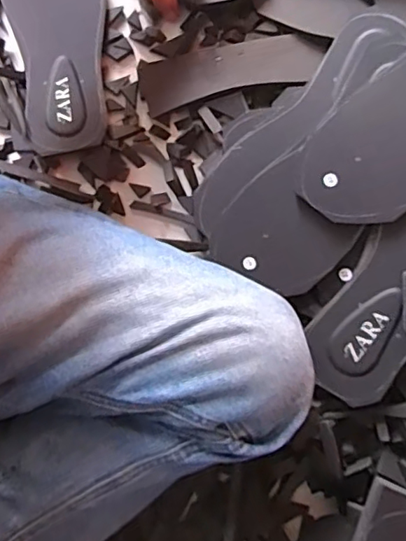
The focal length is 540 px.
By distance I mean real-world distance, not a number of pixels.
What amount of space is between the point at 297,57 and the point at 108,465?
0.386 meters

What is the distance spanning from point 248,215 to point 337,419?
0.183m

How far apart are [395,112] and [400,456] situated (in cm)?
28.9

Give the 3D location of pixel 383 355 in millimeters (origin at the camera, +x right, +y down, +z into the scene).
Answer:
(145, 63, 475)

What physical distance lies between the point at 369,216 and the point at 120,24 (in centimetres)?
31.0

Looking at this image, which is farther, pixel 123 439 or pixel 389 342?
pixel 389 342

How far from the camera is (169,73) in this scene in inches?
20.11

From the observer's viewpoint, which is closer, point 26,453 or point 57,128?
point 26,453

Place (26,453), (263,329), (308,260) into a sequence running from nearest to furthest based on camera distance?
1. (263,329)
2. (26,453)
3. (308,260)

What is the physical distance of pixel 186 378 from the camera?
0.378 meters

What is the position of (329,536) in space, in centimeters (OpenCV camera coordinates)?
(9.6, 19.9, 48.0)

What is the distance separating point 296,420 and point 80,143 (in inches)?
11.61

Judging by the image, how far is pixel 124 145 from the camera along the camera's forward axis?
0.516 meters

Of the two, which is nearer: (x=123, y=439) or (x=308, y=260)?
(x=123, y=439)

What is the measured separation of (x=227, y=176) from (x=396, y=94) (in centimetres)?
15.9

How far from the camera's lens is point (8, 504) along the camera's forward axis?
0.437 metres

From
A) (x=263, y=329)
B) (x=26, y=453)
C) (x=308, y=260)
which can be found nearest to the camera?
(x=263, y=329)

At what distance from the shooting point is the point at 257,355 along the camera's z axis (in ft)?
1.248

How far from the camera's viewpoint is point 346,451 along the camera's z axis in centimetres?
50.1

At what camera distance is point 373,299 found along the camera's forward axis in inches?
18.63

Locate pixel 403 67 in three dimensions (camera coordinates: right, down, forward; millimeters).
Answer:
(166, -170, 439)

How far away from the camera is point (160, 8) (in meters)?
0.506

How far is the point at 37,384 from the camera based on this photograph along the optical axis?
0.398 m
